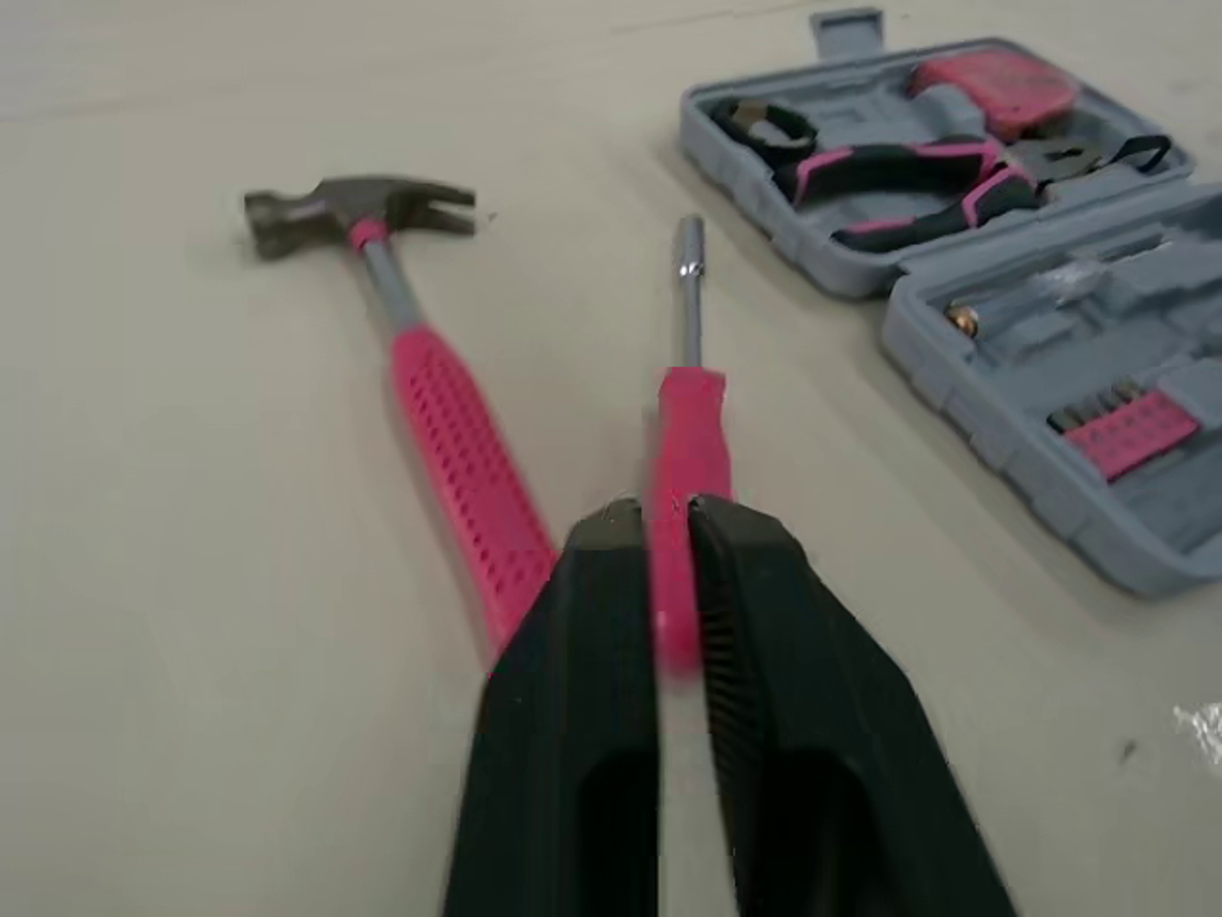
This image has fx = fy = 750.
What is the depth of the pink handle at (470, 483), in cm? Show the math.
Physical span ≈ 1.9 cm
Endpoints: (440, 495), (515, 467)
Apparent span = √((515 - 440)² + (495 - 467)²) = 80 px
Depth = focal length · physical span / apparent span = 750 · 1.9 / 80 = 17.8 cm
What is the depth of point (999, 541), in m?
0.191
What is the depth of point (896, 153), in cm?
27.7
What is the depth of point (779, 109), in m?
0.290
